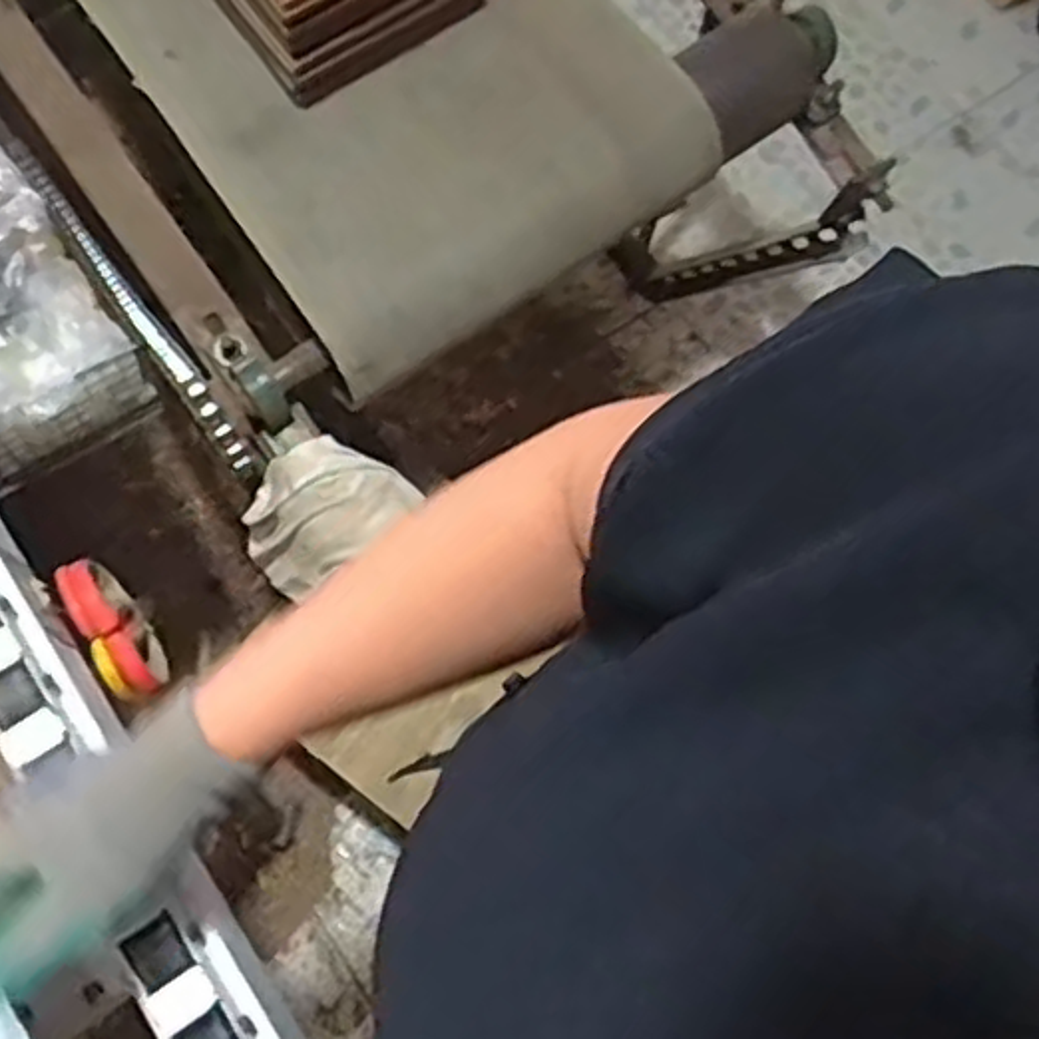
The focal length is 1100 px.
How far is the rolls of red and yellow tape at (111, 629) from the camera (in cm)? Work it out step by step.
Opposite edges: (76, 560), (149, 698)
Physical size ≈ 10.3 cm
Size in the image = √((149 − 76)² + (698 − 560)²) = 156 px
Depth = focal length × physical size ÷ size in the image = 1100 × 10.3 ÷ 156 = 72.6 cm
